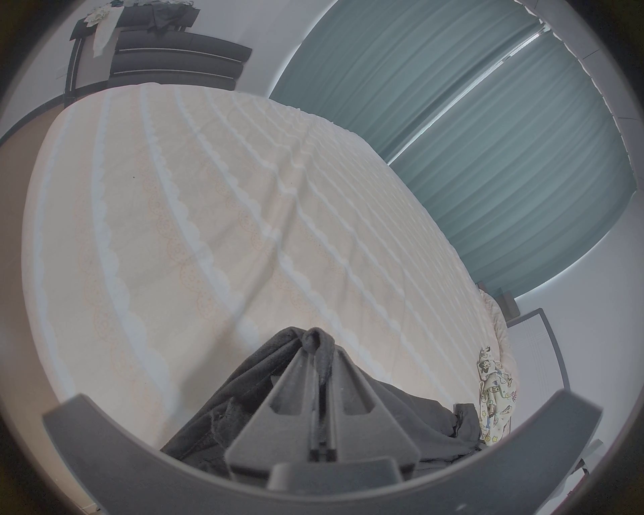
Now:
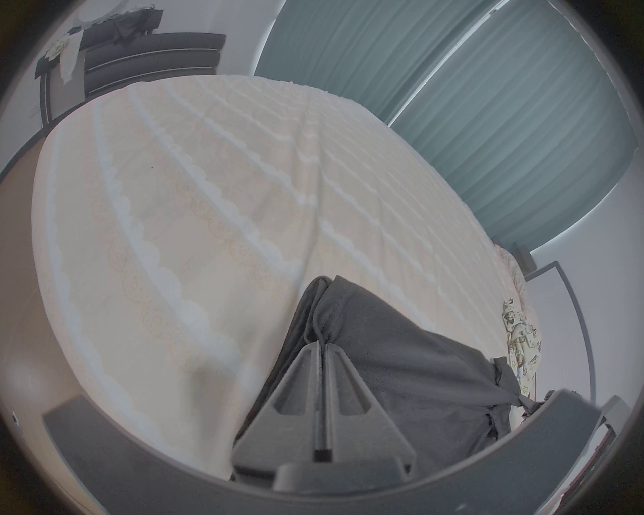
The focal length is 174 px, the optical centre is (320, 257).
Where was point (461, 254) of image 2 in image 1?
[438, 300]
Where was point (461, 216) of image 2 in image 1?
[446, 260]
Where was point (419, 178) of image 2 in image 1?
[407, 219]
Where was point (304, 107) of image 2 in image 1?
[302, 135]
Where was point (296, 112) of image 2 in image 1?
[292, 139]
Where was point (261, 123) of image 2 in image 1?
[251, 147]
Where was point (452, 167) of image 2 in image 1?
[444, 210]
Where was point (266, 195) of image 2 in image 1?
[231, 222]
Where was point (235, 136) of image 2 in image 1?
[220, 157]
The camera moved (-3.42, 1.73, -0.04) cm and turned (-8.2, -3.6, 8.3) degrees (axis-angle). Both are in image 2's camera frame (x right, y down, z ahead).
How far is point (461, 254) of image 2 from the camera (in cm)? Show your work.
In image 1: (438, 300)
Lens distortion: too large to triangulate
Depth by eye ≈ 39.3 cm
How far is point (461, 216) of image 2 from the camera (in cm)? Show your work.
In image 1: (446, 260)
Lens distortion: too large to triangulate
Depth by eye ≈ 65.1 cm
